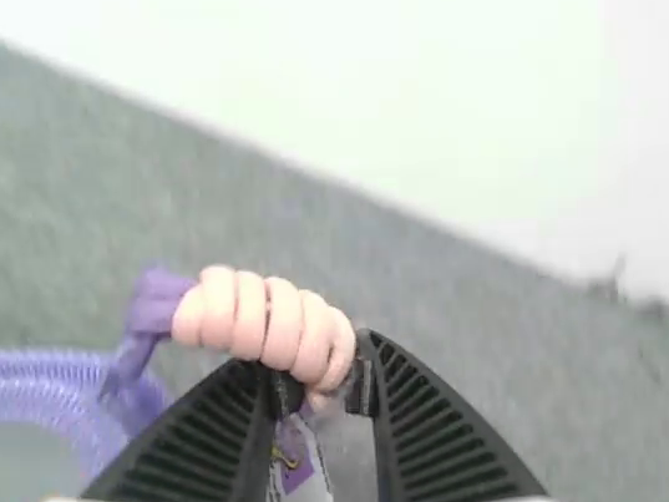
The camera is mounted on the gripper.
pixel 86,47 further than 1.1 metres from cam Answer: nope
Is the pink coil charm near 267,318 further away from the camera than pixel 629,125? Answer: nope
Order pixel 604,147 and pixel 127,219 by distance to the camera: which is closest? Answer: pixel 127,219
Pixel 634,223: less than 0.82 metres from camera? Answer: yep
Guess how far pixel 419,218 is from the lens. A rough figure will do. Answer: 0.55 metres
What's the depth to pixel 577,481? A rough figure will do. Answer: 0.40 metres
